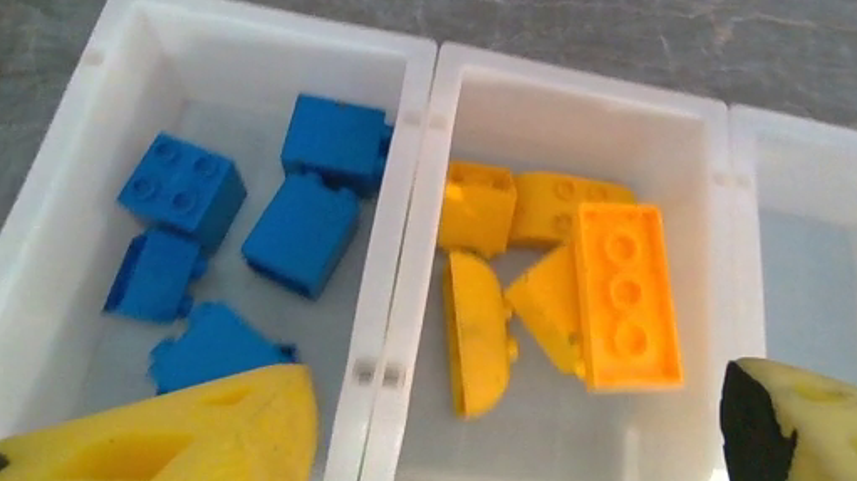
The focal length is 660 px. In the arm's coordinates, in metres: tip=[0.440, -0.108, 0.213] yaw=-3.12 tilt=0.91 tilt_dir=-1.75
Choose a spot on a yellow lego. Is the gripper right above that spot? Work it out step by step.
Yellow lego: pixel (623, 280)
Where the gripper would land: (415, 427)
Gap right in the picture ≈ 0.070 m
Gap up in the picture ≈ 0.048 m
Picture right, in the arm's axes = (cos(yaw), sin(yaw)) = (cos(-3.12), sin(-3.12)) = (-1.000, -0.022)
Picture up, in the arm's axes = (-sin(yaw), cos(yaw)) = (0.022, -1.000)
Move = gap right × picture right + gap up × picture up = 0.070 × (-1.000, -0.022) + 0.048 × (0.022, -1.000) = (-0.069, -0.050) m
Goal = tip + move = (0.440, -0.108) + (-0.069, -0.050) = (0.371, -0.158) m
Length of the move = √((-0.069)² + (-0.050)²) = 0.085 m
Lined up (within 0.02 m)? 0.085 ≥ 0.02, so no
